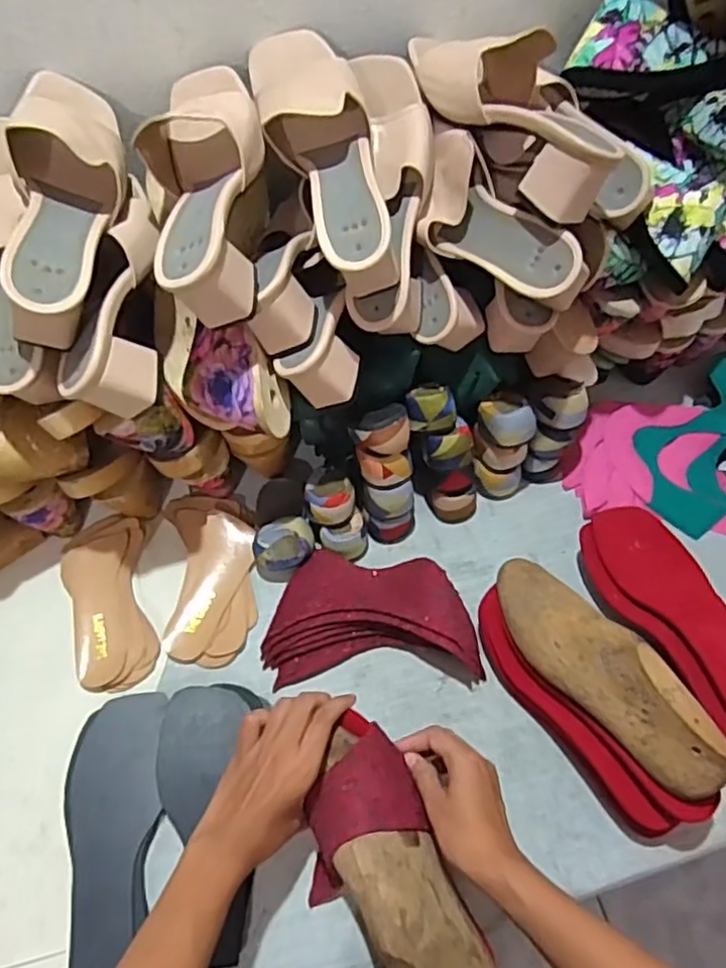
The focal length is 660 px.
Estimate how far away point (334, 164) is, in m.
0.507
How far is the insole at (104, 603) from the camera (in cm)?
67.1
